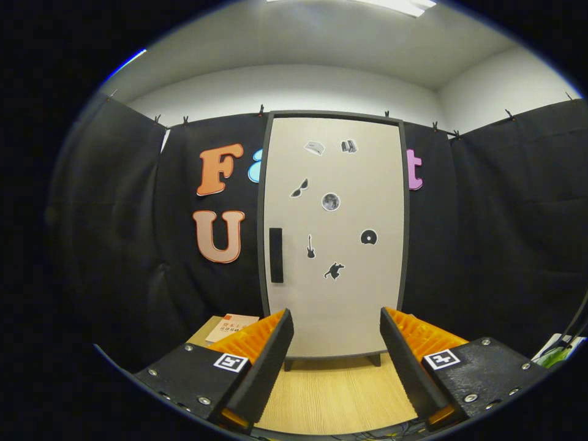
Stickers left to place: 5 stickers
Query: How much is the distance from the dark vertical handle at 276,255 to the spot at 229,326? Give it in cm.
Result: 54.0 centimetres
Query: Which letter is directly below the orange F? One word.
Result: U
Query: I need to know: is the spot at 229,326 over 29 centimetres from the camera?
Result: yes
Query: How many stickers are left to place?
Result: There are 5 stickers left to place.
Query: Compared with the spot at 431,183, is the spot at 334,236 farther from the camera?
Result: no
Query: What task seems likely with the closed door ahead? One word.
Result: Opening
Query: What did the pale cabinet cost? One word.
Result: Unknown
